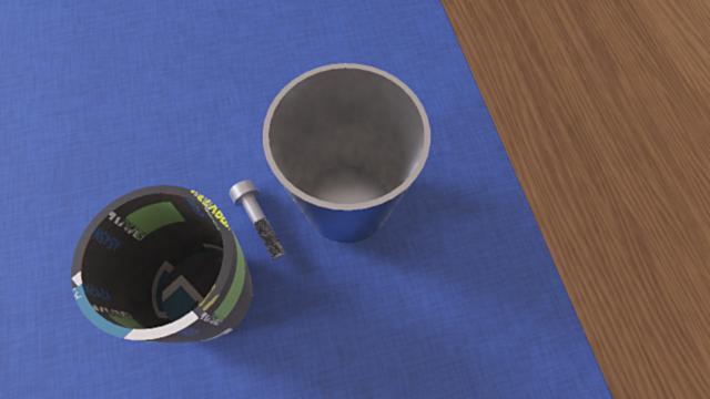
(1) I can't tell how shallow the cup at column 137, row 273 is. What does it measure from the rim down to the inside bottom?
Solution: 86 mm
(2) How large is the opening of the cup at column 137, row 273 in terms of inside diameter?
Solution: 67 mm
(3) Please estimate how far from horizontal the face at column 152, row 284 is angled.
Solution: 83°
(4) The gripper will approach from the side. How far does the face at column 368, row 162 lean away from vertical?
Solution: 8°
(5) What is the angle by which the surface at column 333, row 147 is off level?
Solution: 82°
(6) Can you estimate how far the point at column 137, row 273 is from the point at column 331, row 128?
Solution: 146 mm
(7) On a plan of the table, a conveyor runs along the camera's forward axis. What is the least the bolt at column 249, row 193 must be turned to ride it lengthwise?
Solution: 33°
